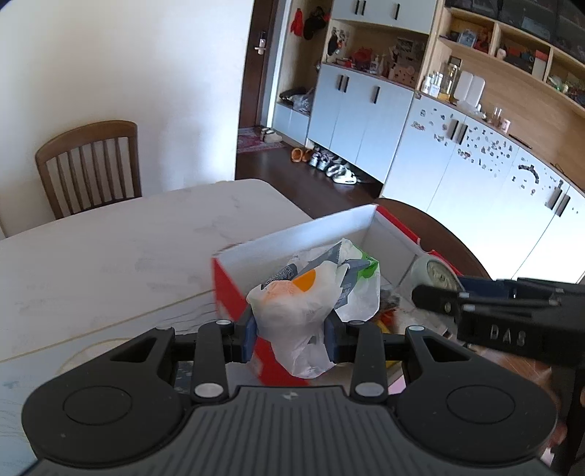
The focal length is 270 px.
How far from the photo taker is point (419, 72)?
1.471 m

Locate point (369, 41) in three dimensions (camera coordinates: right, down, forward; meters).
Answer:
(0.750, -1.890, 1.965)

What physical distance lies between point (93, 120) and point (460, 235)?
2213mm

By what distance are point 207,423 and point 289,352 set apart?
87mm

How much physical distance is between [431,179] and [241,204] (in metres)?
1.637

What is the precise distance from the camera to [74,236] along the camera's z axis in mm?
404

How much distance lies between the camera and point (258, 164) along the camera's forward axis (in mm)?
2427

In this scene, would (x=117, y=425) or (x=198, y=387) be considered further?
(x=198, y=387)

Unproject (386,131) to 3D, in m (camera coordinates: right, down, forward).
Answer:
(0.743, -0.859, 1.883)

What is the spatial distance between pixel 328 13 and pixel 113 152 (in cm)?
252.2

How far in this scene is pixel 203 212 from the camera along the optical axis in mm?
519

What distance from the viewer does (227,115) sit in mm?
1202

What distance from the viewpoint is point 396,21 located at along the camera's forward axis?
139.4cm

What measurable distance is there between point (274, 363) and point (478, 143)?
179.3 cm

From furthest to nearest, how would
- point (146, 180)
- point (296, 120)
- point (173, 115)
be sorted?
1. point (296, 120)
2. point (146, 180)
3. point (173, 115)

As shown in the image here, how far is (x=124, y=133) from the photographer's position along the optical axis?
864 mm

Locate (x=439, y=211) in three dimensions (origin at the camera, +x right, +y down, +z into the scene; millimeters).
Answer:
(1076, -226, 1746)

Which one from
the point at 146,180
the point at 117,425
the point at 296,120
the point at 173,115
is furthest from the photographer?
the point at 296,120

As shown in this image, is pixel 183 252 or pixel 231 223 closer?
pixel 183 252

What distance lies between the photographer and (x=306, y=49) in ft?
8.225

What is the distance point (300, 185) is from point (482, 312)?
2.202m

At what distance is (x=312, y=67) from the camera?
2583mm

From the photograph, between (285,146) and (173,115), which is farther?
(285,146)
